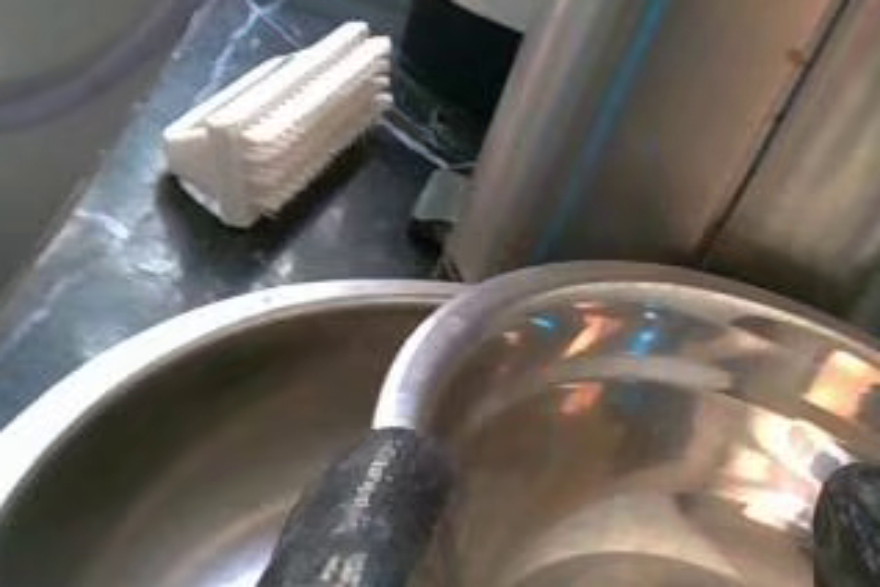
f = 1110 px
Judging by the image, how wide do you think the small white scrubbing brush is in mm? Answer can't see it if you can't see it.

30 mm

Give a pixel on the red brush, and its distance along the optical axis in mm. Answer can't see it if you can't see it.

can't see it

